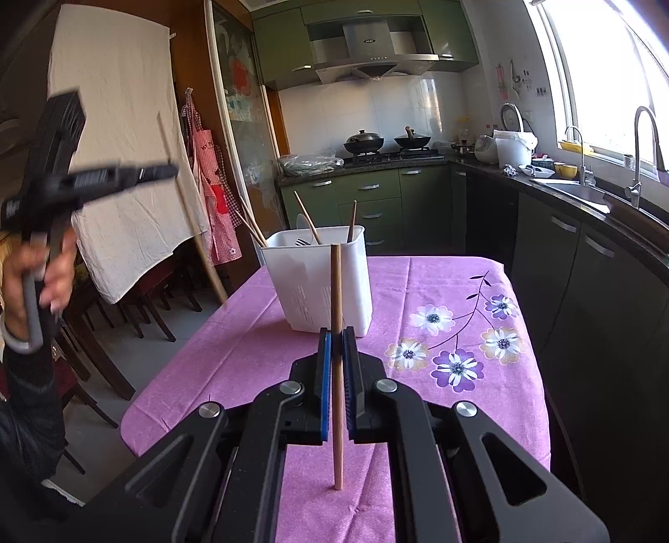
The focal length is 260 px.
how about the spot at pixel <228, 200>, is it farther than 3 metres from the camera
no
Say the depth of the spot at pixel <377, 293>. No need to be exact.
0.48 metres
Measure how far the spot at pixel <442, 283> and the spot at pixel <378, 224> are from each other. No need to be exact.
1.50 metres
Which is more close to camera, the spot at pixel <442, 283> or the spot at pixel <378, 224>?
the spot at pixel <442, 283>
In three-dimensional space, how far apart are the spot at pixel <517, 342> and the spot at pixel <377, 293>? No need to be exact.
0.27 metres
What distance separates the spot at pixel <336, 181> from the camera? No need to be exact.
1.75 metres
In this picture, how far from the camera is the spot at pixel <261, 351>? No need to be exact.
0.39 metres
